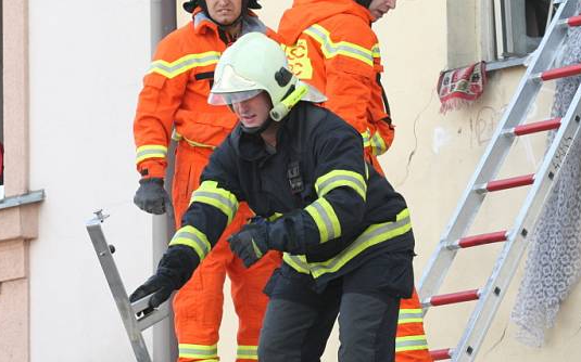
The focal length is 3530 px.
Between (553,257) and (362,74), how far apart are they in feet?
5.20

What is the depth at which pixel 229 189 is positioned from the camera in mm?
11792

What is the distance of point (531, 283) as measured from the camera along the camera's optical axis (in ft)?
47.6

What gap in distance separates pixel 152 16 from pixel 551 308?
14.6 feet

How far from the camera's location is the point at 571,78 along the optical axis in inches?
573

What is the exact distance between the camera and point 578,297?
47.3 ft

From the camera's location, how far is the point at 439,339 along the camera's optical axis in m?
15.4

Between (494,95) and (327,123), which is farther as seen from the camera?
(494,95)

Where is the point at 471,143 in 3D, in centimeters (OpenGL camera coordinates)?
(79, 16, -1543)

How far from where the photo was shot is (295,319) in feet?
38.6

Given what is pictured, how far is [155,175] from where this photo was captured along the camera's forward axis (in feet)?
44.7

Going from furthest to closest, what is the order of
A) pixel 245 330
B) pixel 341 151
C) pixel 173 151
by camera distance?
pixel 173 151 > pixel 245 330 > pixel 341 151

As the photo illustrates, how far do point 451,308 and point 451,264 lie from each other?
597 mm

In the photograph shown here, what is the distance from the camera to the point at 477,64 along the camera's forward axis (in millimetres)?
15430

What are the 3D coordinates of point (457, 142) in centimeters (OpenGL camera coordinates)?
(74, 17, -1554)

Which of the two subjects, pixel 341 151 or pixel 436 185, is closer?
pixel 341 151

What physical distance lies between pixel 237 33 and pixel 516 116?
123cm

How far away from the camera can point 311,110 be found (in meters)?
11.6

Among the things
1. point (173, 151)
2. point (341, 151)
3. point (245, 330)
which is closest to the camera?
point (341, 151)

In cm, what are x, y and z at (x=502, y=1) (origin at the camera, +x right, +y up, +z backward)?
(95, 81, -1581)

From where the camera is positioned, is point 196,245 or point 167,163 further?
point 167,163

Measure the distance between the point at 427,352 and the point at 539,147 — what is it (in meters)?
2.38

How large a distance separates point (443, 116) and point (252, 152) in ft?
13.6
